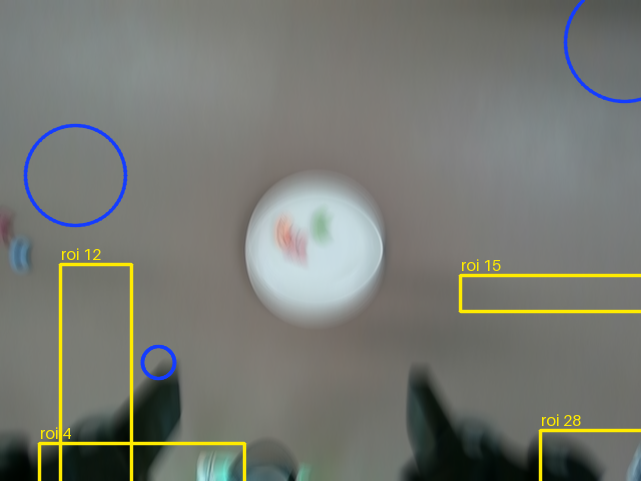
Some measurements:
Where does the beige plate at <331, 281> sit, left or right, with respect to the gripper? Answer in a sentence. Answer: Pretty sure it's right.
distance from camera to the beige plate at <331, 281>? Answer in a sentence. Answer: The beige plate at <331, 281> sits about 59.1 centimetres away.
